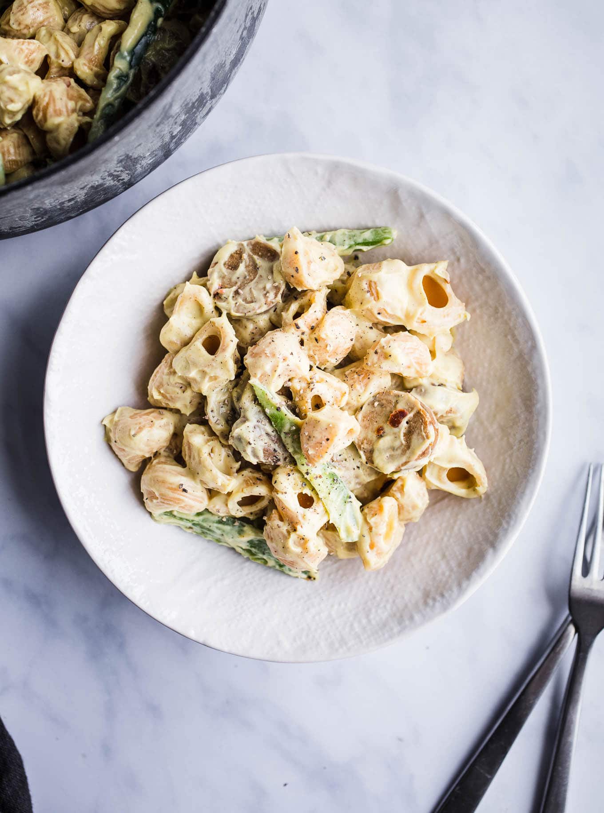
What distance is there between the white ceramic bowl seen at (x=133, y=348) and the tube-shaped pasta seen at (x=406, y=295)? About 11.9 cm.
Find the depth of the green vegetable slice seen at (x=315, y=474). Looks like 43.3 cm.
Work out how far the white ceramic bowl seen at (x=133, y=348) is from the camera's viewpoint. I'd estimate 46.2 cm.
I want to know how far the tube-shaped pasta seen at (x=406, y=295) is from the camera. Its depth is about 44.2 cm.
How far does point (x=80, y=464) lie from the point of view of this shot? Roughly 45.4 cm.
Let me know whether point (x=278, y=483) is farther from the camera than 67 cm. True or false? False.
From the camera, how far is point (x=85, y=19)? I'd estimate 41.8 cm.
How far back from the lens is point (x=37, y=54)? It's 40.9 cm away.
